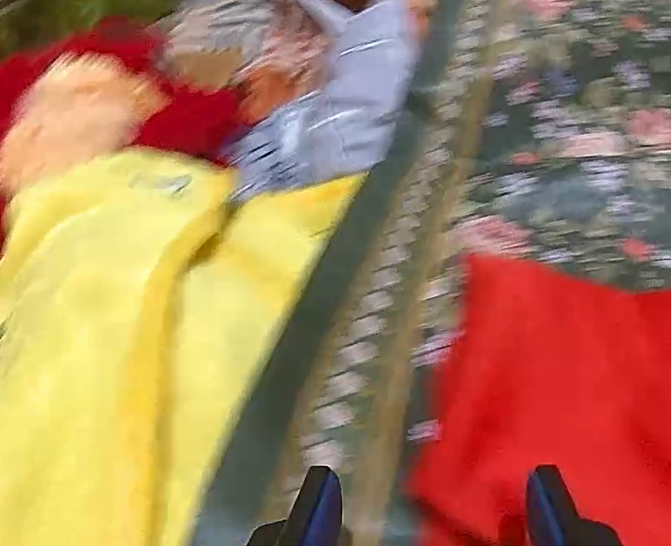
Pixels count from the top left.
> Tell me if the spot at pixel (147, 489) is farther away than the point at pixel (44, 125). Write 1 for yes and 0 for no.
0
> Compare the depth of the yellow garment at pixel (102, 357) and the floral bedspread at pixel (642, 108). Which is farther?
the floral bedspread
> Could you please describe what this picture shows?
A blurry view past two dark gripper fingertips shows brightly coloured cloth items and a jumbled pile lying on and beside a patterned floral fabric.
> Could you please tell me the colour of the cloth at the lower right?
It is bright red.
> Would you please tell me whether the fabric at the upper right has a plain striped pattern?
No, its pattern is floral.
